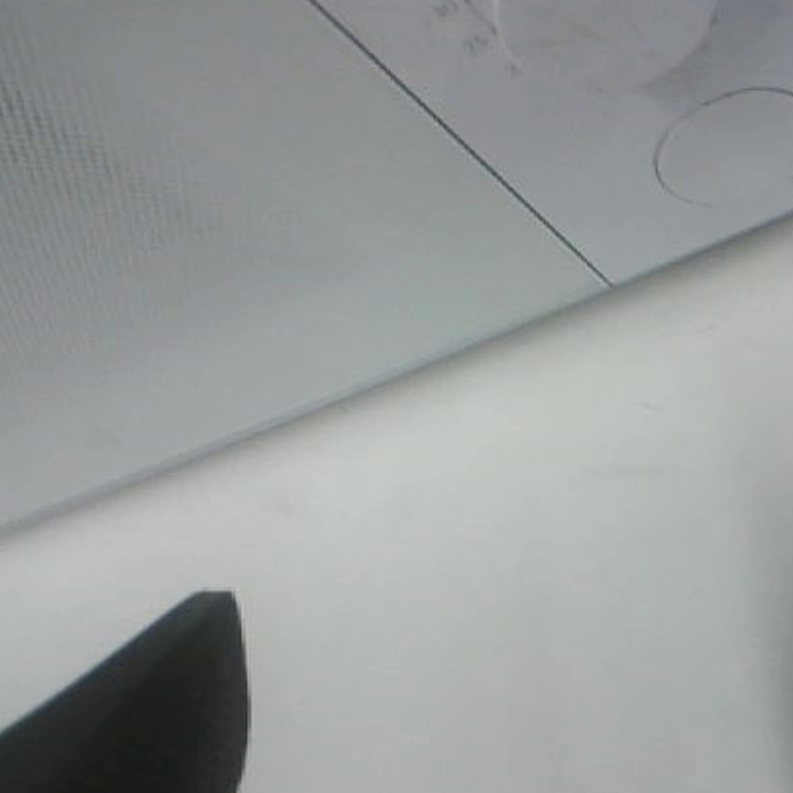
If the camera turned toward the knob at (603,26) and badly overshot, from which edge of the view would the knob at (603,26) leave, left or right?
Left
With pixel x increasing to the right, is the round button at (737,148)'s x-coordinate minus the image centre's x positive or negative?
Positive
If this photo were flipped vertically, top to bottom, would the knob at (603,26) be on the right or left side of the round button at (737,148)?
Left
